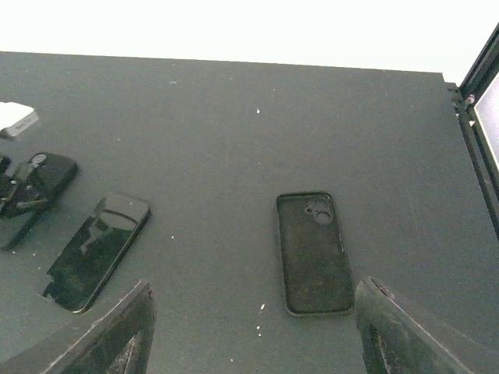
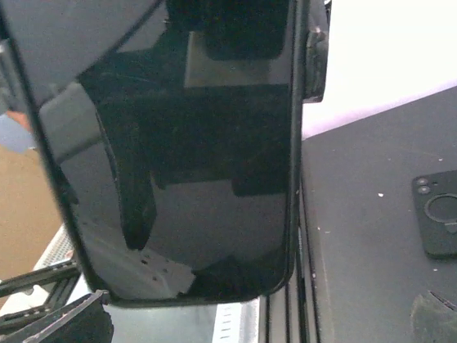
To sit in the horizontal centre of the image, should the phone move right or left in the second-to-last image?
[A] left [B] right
B
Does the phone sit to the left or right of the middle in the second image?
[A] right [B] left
A
